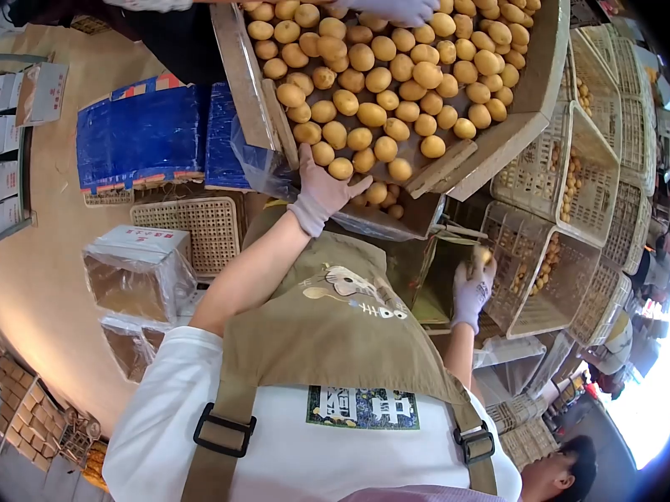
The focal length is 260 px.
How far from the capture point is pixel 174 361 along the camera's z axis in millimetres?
194

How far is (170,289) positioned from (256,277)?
635 mm

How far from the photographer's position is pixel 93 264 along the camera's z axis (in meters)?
0.654

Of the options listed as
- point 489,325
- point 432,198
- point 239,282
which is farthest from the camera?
point 489,325

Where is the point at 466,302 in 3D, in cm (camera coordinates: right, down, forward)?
(25.1, 9.7, 43.9)

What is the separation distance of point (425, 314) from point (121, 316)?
115.9cm

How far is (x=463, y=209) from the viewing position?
3.069ft

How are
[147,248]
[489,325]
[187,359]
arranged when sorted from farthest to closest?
[489,325]
[147,248]
[187,359]

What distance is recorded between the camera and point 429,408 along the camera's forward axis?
195mm

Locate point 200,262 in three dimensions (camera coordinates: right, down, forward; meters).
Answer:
(-0.602, 0.054, 1.053)

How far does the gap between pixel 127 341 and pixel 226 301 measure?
1.024 m

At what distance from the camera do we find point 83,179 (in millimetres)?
681

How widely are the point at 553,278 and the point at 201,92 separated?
1.649 metres

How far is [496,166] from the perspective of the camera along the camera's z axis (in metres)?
0.368

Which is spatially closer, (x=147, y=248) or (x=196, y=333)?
(x=196, y=333)

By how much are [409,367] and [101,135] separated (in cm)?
121.9

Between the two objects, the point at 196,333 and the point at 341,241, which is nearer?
the point at 196,333

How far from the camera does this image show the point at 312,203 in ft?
1.280

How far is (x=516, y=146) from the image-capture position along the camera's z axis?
1.141 ft

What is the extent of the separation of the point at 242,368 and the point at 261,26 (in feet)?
1.464

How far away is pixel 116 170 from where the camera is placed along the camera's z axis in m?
0.694

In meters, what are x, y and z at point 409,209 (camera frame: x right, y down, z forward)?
(0.209, -0.115, 0.701)
